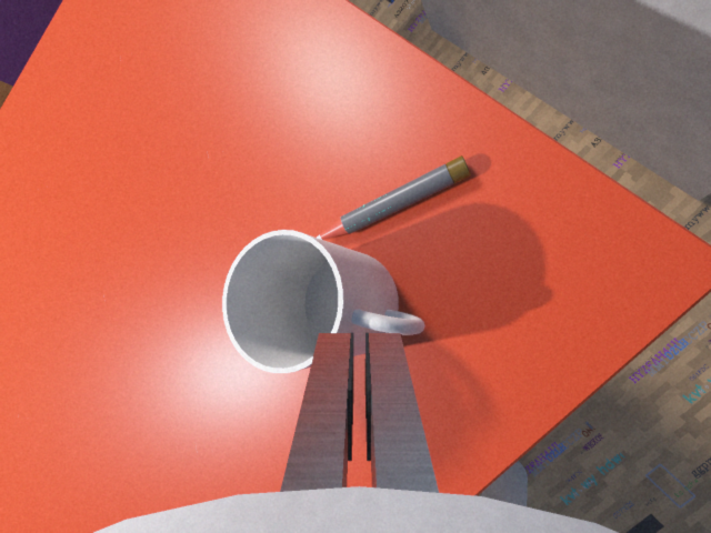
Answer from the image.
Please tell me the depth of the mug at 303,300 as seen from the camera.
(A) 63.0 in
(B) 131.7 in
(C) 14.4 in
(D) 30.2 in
(C)
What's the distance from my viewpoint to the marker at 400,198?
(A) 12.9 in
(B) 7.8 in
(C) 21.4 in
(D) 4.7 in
(A)
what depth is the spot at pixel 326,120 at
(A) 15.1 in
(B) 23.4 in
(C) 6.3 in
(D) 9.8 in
(A)
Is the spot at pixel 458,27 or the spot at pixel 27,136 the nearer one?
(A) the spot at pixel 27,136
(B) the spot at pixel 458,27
(A)
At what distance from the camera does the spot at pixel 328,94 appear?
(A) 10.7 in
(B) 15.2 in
(B)
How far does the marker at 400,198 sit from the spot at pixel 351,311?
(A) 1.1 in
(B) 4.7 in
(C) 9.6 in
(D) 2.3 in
(B)
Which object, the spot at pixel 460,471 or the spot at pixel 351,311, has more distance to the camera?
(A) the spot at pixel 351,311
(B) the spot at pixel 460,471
(B)
